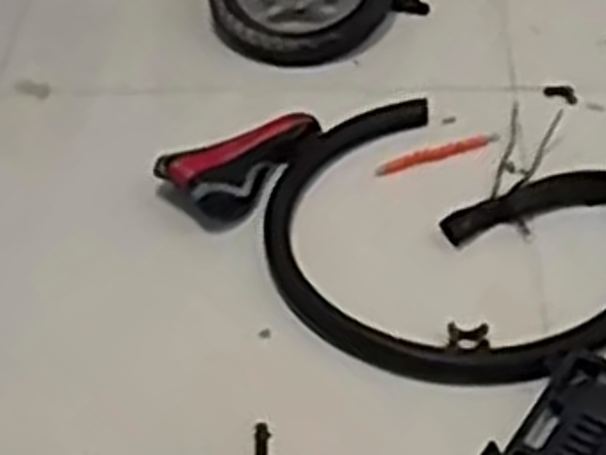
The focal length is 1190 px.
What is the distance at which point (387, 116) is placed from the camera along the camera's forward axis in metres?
1.750

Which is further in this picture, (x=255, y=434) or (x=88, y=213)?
(x=88, y=213)

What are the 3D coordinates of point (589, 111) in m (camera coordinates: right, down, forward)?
(0.420, -0.170, 1.750)

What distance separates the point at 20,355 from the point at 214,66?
0.640 meters

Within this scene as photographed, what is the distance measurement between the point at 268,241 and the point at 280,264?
0.041 metres

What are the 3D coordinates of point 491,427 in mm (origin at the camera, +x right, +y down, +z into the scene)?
(209, 222, 1334)

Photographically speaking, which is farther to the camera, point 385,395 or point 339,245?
point 339,245

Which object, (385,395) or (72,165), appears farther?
(72,165)

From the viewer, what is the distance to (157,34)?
6.474 ft

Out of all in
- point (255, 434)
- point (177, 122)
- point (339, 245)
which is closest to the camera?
point (255, 434)

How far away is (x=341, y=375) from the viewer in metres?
1.426

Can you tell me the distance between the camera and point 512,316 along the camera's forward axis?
1.461m

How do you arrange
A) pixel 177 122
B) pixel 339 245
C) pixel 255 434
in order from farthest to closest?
pixel 177 122 > pixel 339 245 > pixel 255 434

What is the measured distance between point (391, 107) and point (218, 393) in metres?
0.564

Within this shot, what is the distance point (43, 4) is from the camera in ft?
6.629

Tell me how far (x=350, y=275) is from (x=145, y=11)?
2.348 ft

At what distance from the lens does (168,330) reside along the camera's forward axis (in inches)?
57.83

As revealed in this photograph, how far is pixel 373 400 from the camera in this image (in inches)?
55.04

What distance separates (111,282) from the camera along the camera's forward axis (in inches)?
60.38

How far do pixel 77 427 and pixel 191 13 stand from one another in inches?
34.24

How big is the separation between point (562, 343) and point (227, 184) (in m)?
0.490

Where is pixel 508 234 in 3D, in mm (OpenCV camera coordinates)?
(271, 9, 1571)

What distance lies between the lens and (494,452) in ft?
4.225
